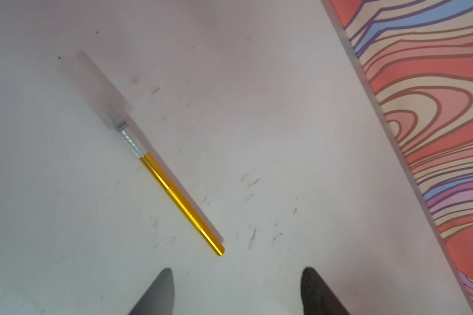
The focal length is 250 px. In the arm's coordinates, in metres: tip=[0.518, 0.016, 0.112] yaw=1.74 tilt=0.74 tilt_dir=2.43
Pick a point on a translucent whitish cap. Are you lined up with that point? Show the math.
Translucent whitish cap: at (99, 92)
Going straight down, the gripper lands at: (160, 218)
Gap right in the picture: about -0.036 m
Gap up in the picture: about 0.077 m
Picture right, in the arm's axes = (cos(yaw), sin(yaw)) = (cos(1.74), sin(1.74)) = (-0.168, 0.986)
Picture up, in the arm's axes = (-sin(yaw), cos(yaw)) = (-0.986, -0.168)
Move = gap right * picture right + gap up * picture up = -0.036 * (-0.168, 0.986) + 0.077 * (-0.986, -0.168) = (-0.070, -0.048) m
Goal = tip + move = (0.518, 0.016) + (-0.070, -0.048) = (0.448, -0.032) m
Length of the move = sqrt((-0.070)^2 + (-0.048)^2) = 0.085 m
Lined up (within 0.02 m)? 0.085 >= 0.02, so no
